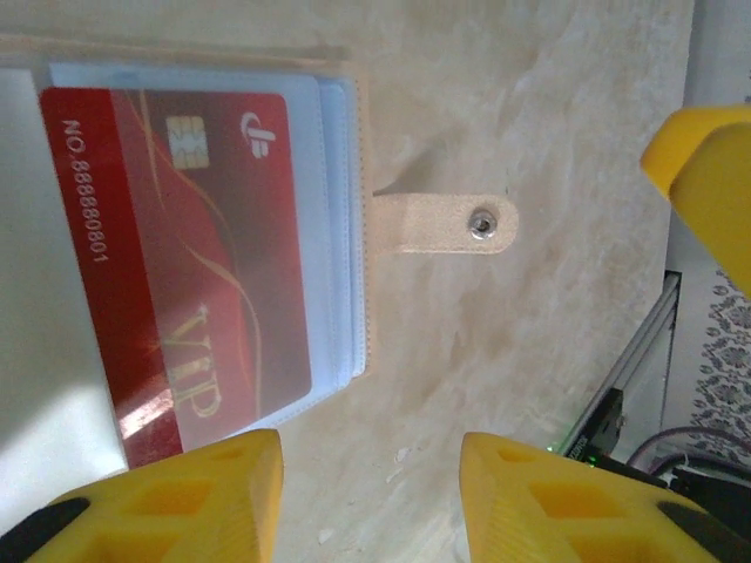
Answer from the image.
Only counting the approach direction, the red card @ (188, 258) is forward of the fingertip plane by 3 cm.
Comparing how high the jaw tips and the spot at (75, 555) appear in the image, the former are higher.
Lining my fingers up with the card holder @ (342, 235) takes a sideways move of 1 cm to the left.
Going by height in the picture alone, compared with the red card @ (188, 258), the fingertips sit lower.
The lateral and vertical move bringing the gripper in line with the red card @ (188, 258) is 4 cm to the left and 3 cm up.
